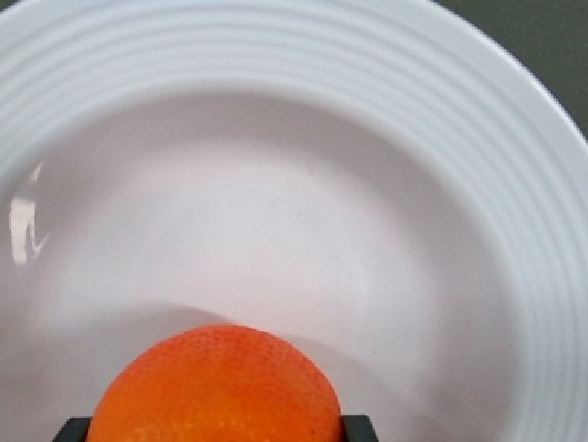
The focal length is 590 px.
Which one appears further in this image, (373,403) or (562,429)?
(373,403)

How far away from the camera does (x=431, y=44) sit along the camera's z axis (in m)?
0.14

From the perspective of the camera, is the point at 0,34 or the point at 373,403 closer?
the point at 0,34

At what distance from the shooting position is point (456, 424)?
17.5 centimetres

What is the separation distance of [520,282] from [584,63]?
65 mm

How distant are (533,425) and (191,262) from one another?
10.7 cm

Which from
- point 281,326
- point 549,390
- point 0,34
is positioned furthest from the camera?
point 281,326

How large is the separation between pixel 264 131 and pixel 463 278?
6.8 centimetres

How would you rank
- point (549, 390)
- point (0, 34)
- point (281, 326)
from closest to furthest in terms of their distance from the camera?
point (0, 34) → point (549, 390) → point (281, 326)

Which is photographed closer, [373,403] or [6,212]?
[6,212]

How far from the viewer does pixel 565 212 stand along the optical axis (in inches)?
5.85

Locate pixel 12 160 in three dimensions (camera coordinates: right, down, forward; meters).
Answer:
(-0.073, -0.016, 0.150)

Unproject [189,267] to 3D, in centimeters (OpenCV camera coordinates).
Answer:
(-3.2, 1.4, 17.8)

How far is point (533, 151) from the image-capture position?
14.6 cm

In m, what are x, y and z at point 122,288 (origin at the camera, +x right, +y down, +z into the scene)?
(-0.053, 0.021, 0.178)

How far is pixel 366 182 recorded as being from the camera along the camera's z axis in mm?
164

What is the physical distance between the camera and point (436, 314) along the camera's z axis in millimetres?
173

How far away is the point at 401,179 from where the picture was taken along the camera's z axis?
0.16m

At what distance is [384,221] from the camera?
0.17 metres

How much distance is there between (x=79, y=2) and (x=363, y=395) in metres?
0.14

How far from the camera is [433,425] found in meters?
0.18

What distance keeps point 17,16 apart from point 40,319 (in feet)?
0.29

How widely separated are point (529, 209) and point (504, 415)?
5.9 centimetres
